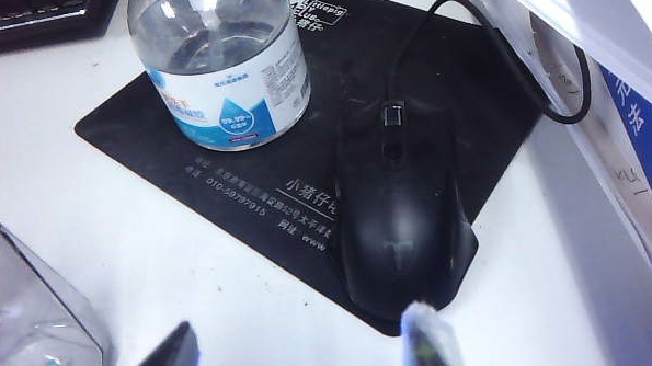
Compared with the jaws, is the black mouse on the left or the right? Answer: right
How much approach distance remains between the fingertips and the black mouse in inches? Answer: approx. 3.6 inches
